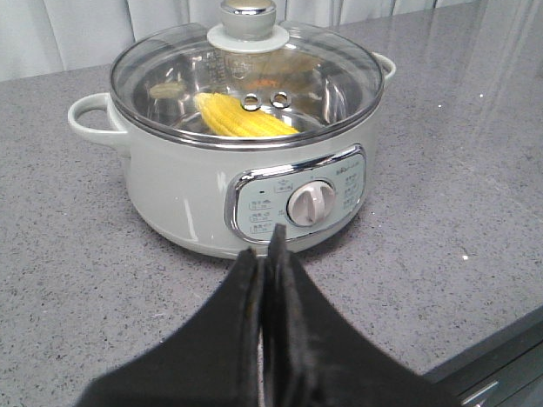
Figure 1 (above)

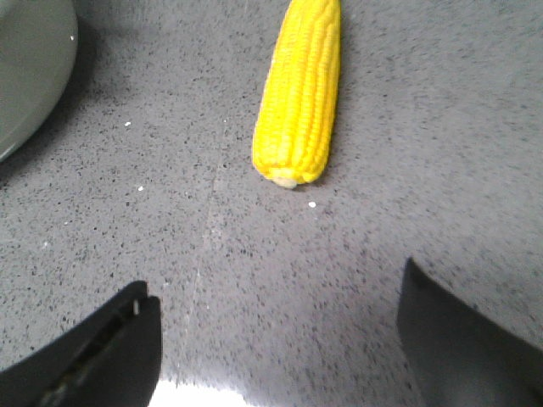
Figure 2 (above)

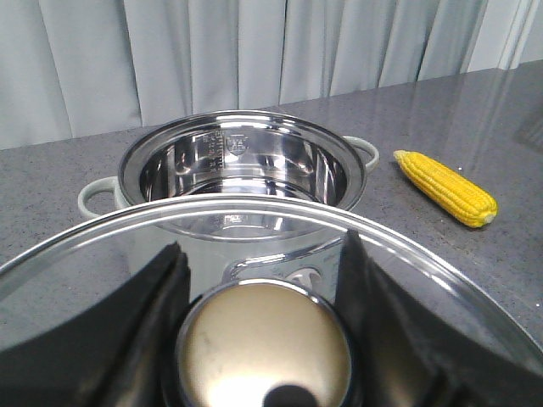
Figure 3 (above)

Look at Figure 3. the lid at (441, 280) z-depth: 16.9 centimetres.
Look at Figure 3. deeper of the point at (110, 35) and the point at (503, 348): The point at (110, 35).
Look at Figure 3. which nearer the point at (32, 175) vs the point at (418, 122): The point at (32, 175).
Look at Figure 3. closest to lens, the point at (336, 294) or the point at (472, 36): The point at (336, 294).
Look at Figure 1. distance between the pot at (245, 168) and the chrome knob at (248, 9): 12.8 centimetres.
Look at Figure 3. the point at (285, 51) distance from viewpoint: 81.6 centimetres.
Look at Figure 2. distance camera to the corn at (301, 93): 27.4 centimetres.
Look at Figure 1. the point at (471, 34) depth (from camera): 82.7 centimetres.
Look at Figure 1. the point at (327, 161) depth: 31.2 centimetres.
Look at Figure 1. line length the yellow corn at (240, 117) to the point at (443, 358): 26.2 centimetres.
